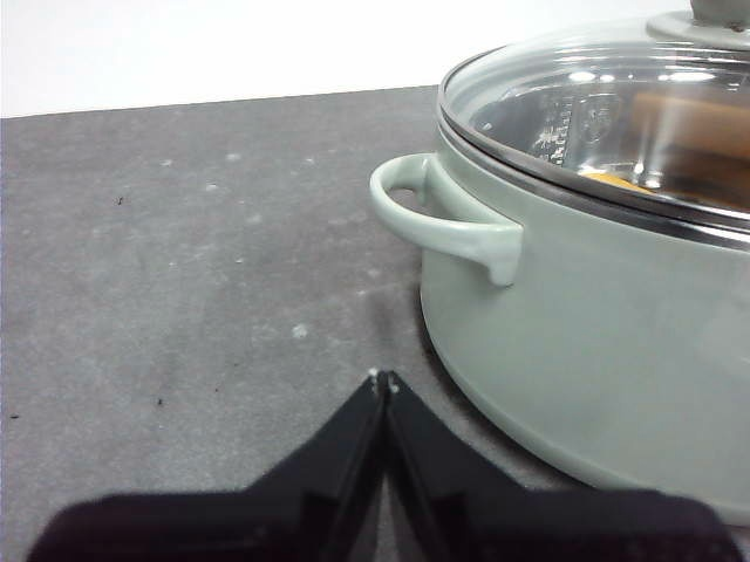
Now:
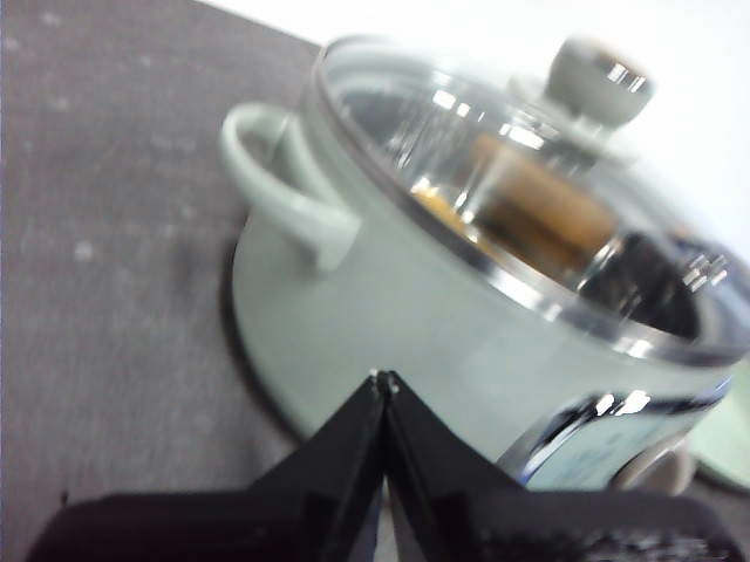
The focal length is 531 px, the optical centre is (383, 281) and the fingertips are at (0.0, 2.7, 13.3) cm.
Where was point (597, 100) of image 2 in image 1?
out of view
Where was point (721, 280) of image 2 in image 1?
out of view
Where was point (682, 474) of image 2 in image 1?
out of view
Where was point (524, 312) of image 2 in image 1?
out of view
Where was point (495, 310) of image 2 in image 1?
[717, 270]
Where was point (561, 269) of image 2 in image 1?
out of view
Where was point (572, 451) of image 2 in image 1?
out of view
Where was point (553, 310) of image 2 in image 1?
out of view
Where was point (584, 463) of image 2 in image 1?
out of view
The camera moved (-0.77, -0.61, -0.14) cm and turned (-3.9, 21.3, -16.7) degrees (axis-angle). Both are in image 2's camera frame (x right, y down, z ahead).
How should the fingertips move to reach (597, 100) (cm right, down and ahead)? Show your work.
Same point in image 1: out of view, so can't triangulate
Depth ~ 22.6 cm
Right of the camera = (x - centre x) * depth / focal length = (597 - 383) * 22.6 / 531 = 9.1 cm
Down from the camera = (y - centre y) * depth / focal length = (100 - 281) * 22.6 / 531 = -7.7 cm
From the fingertips = (right, down, depth) - fingertips = (9.1, -7.7, 22.6) - (0.0, 2.7, 13.3) = (9.1, -10.4, 9.3) cm
Would closing now pinch that exact spot? no
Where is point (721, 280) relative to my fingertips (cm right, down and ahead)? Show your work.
Same point in image 1: out of view, so can't triangulate
Depth ~ 27.2 cm
Right of the camera = (x - centre x) * depth / focal length = (721 - 383) * 27.2 / 531 = 17.3 cm
Down from the camera = (y - centre y) * depth / focal length = (280 - 281) * 27.2 / 531 = -0.1 cm
From the fingertips = (right, down, depth) - fingertips = (17.3, -0.1, 27.2) - (0.0, 2.7, 13.3) = (17.3, -2.8, 13.9) cm
Would closing now pinch that exact spot? no
